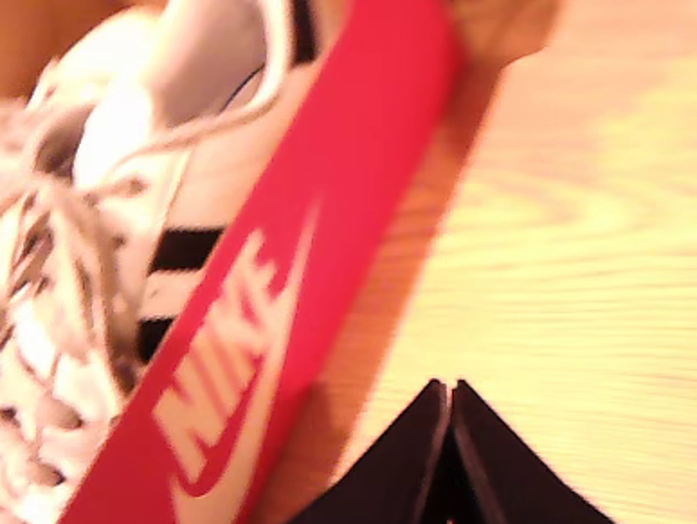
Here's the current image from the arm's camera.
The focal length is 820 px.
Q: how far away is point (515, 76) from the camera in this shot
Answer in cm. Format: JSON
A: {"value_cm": 37.0}
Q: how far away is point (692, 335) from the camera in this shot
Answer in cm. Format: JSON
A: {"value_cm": 26.4}
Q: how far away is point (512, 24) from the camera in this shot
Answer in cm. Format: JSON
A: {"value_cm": 39.1}
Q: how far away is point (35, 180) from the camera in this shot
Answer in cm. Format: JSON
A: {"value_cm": 27.1}
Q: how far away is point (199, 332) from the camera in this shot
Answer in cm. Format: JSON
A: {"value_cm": 26.0}
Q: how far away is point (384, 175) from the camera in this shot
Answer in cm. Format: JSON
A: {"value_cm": 33.9}
